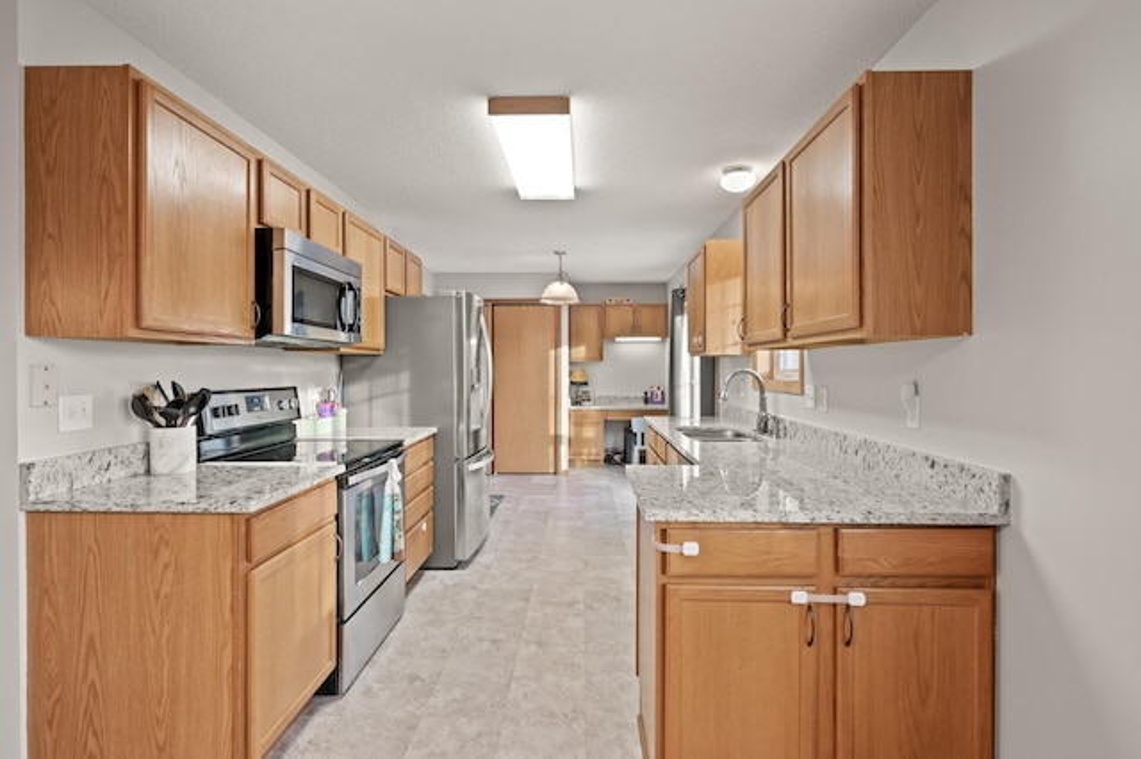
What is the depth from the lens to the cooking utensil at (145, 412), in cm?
217.4
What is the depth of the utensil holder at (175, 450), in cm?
220.7
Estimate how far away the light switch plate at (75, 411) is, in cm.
194.1
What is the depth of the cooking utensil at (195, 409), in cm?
227.2
